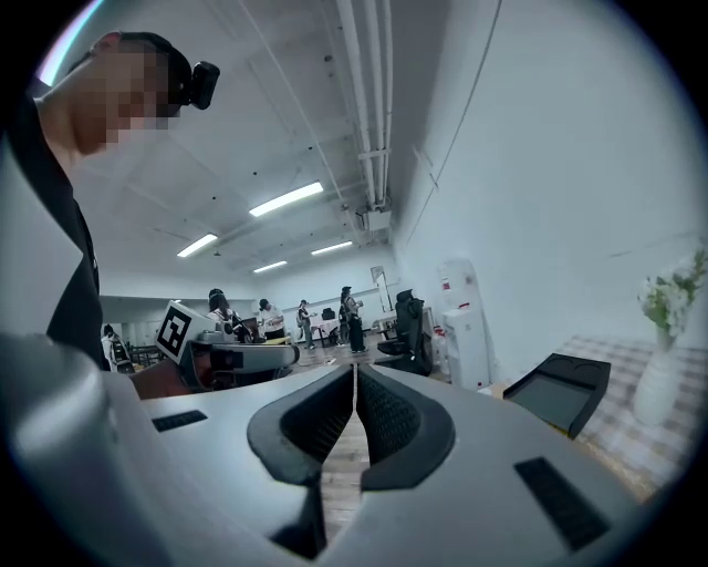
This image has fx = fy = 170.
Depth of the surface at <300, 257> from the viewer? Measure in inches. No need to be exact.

Approx. 193 inches

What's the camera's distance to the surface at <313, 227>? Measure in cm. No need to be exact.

Approx. 446 centimetres

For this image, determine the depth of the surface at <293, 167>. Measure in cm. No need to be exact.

Approx. 253 centimetres

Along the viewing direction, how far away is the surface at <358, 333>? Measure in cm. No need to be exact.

Approx. 381 centimetres

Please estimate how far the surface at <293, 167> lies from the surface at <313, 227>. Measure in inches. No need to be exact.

Approx. 78 inches

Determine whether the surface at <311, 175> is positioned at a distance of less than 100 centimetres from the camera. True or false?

False

